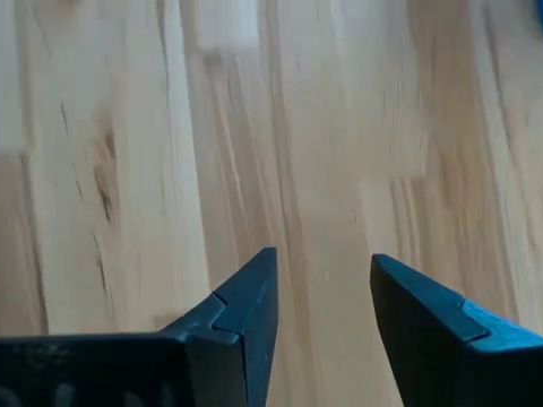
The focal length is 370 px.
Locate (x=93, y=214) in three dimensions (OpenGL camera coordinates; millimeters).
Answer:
(-97, -6, -209)

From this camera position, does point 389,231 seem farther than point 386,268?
Yes

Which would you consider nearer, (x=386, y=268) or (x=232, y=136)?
(x=386, y=268)

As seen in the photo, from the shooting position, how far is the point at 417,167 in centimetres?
20.0

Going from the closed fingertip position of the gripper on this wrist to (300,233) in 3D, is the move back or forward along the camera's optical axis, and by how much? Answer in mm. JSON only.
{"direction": "forward", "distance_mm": 93}

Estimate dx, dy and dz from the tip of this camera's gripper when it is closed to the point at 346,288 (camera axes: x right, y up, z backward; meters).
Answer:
(0.021, -0.028, -0.088)

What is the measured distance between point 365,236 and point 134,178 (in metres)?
0.132

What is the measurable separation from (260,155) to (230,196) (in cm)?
2.8

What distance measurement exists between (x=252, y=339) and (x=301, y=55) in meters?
0.182

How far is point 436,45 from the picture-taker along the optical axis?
0.675 feet

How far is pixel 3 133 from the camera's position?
0.712 ft

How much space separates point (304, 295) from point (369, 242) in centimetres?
4.5

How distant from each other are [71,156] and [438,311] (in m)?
0.209

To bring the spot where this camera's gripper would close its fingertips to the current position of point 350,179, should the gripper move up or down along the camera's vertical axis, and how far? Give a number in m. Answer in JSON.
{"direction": "up", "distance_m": 0.032}

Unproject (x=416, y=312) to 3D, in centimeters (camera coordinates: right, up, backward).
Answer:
(3.0, -2.3, -7.4)

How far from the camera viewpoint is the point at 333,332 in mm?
194

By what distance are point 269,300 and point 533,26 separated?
23.3 cm

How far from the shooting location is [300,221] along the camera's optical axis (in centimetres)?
20.1

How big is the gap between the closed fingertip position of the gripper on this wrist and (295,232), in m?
0.093

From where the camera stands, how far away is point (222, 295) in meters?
0.075

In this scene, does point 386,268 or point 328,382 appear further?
point 328,382

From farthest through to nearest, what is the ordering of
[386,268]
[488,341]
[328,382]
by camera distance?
1. [328,382]
2. [386,268]
3. [488,341]

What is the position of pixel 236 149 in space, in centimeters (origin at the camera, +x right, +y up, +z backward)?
(-1.9, 3.0, -20.7)

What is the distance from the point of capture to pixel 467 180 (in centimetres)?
19.7

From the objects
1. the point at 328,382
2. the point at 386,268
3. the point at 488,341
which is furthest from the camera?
the point at 328,382

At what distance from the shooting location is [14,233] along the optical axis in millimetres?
211

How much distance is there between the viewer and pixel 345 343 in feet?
0.634
